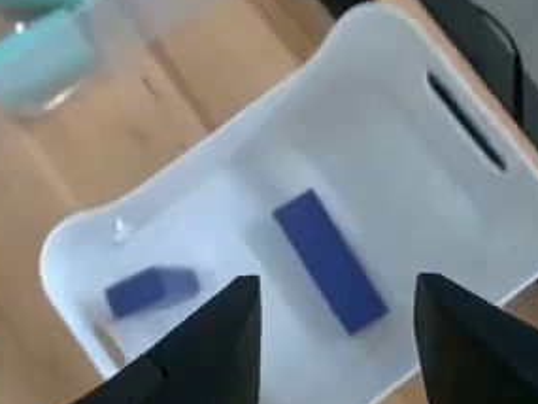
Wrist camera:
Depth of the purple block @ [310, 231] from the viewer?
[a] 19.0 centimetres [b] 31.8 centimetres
[b] 31.8 centimetres

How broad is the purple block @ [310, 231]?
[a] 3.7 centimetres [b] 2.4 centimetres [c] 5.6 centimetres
[b] 2.4 centimetres

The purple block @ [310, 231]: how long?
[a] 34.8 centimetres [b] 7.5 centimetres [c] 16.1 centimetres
[b] 7.5 centimetres

